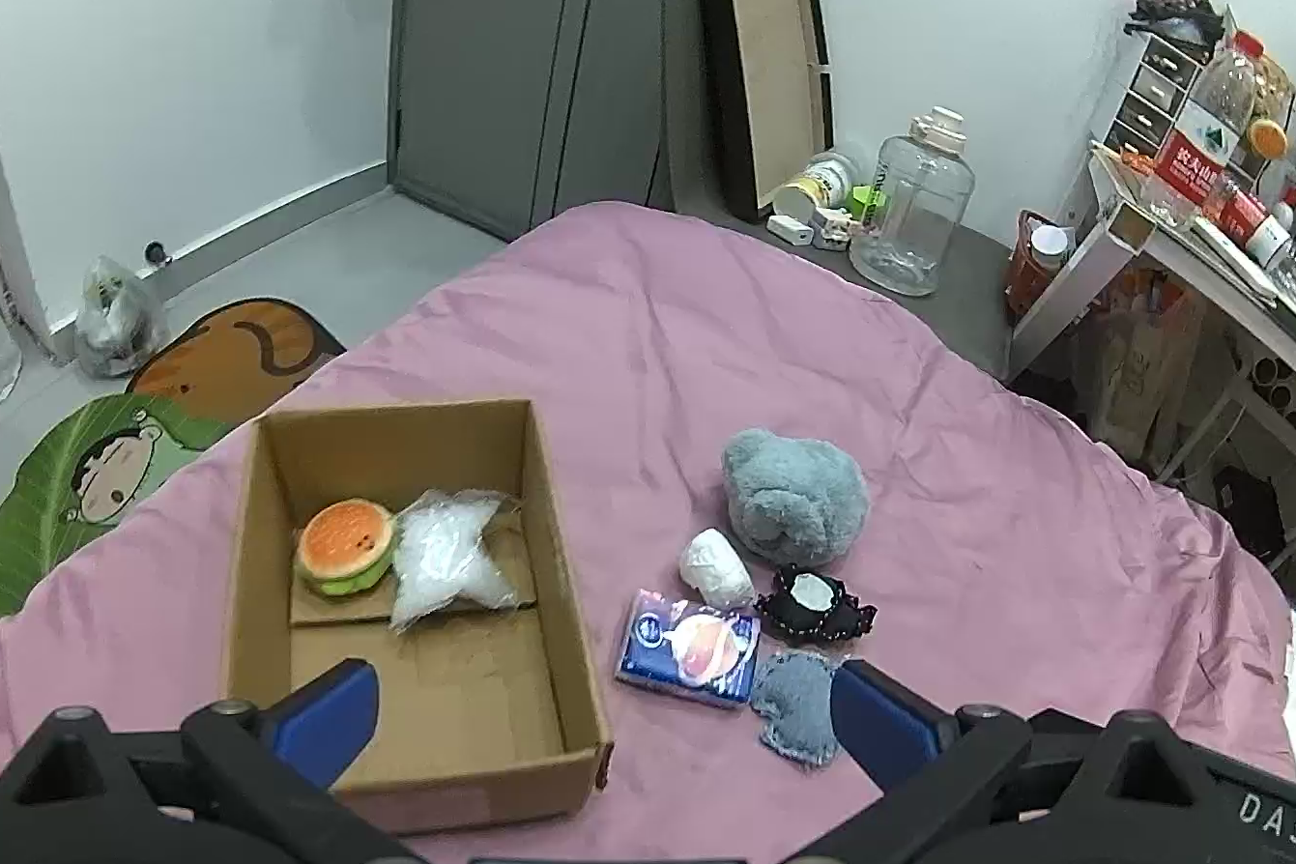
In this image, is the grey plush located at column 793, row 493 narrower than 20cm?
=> Yes.
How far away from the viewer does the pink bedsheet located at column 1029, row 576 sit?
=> About 45.2cm from the camera.
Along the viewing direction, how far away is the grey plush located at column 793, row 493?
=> Roughly 39.8cm.
